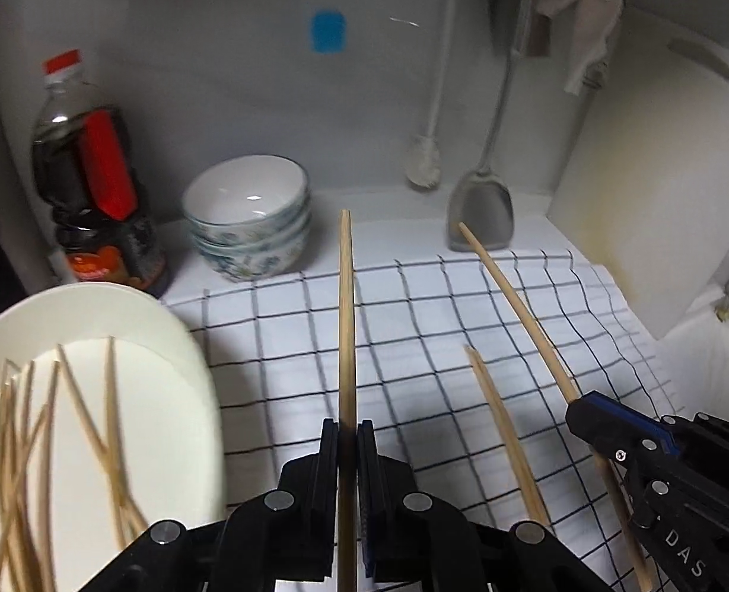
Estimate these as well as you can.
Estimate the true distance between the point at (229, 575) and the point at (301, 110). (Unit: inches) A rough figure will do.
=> 15 in
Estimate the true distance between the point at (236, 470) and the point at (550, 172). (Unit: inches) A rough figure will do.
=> 22 in
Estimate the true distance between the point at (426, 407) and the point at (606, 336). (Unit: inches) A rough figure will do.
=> 10 in
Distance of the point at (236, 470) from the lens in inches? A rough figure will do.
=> 9 in
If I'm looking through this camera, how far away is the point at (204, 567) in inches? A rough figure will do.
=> 2 in
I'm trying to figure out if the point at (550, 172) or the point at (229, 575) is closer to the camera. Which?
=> The point at (229, 575)
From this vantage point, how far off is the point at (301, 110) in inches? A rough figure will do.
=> 14 in
